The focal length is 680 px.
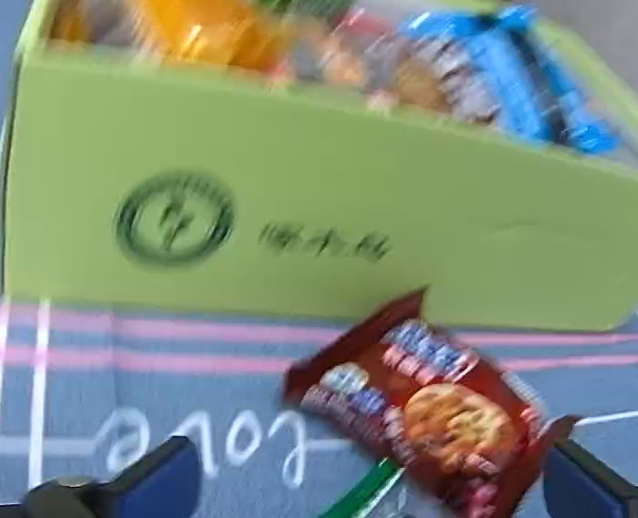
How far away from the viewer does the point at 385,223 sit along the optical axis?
220 millimetres

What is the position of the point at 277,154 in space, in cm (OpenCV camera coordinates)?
(-1.2, -2.9, 19.0)

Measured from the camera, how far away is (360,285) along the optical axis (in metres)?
0.239

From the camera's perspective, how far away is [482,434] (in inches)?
8.00

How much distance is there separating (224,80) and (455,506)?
0.140 meters

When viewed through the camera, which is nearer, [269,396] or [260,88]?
[260,88]

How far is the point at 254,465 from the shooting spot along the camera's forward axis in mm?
195

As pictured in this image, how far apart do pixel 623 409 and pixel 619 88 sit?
0.167m

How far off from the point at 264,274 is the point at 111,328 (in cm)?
5.3

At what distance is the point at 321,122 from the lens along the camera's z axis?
186mm

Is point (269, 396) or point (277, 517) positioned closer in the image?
point (277, 517)

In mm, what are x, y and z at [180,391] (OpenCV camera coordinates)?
(-43, 41, 206)

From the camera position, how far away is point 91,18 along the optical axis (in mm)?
204

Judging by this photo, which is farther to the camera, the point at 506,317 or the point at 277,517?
the point at 506,317

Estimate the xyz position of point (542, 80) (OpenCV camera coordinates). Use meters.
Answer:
(0.098, -0.081, 0.285)

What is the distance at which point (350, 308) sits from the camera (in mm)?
247

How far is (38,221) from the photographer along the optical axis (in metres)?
0.184

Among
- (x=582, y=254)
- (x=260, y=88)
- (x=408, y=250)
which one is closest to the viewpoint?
(x=260, y=88)

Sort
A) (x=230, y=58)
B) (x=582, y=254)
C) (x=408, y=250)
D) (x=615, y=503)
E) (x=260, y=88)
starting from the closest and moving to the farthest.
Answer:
(x=615, y=503) → (x=260, y=88) → (x=230, y=58) → (x=408, y=250) → (x=582, y=254)

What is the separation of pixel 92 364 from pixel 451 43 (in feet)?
0.602

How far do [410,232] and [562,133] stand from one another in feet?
0.319

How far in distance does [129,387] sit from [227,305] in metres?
0.046

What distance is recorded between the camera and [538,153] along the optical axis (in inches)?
8.41
